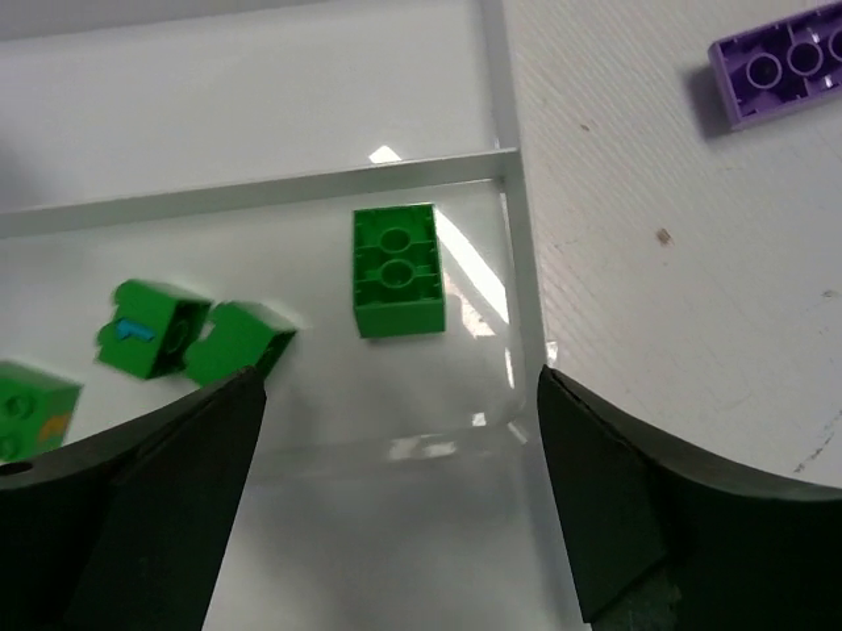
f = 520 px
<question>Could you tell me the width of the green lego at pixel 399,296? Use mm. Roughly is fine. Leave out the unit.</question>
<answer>31</answer>
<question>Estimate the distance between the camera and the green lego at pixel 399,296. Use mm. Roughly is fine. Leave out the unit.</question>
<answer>183</answer>
